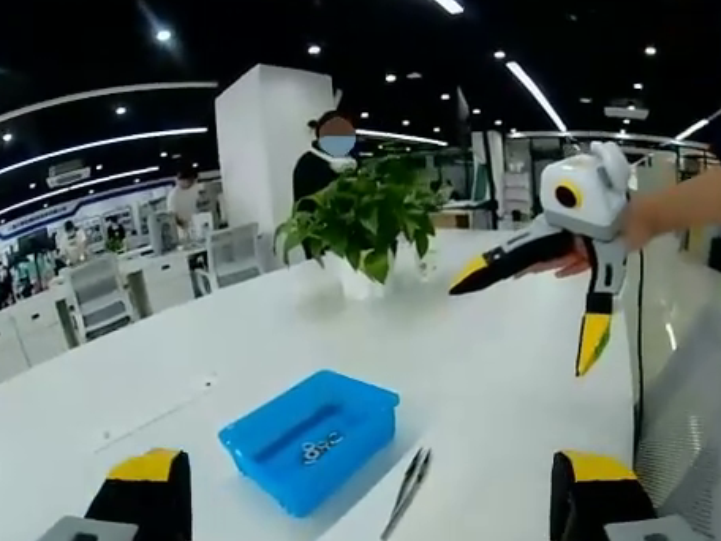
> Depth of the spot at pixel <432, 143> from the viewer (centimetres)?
The spot at pixel <432, 143> sits about 557.3 cm away.
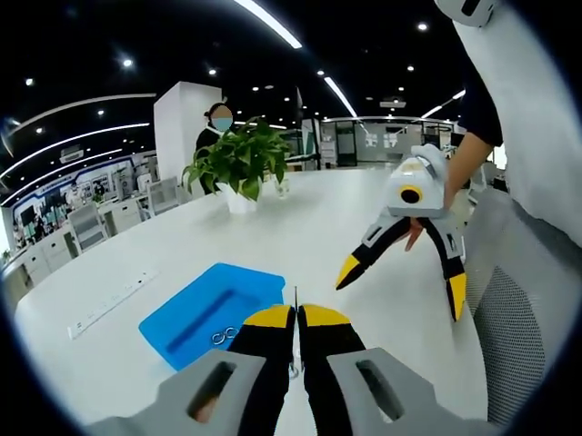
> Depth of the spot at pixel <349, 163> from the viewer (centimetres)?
The spot at pixel <349, 163> sits about 557.5 cm away.
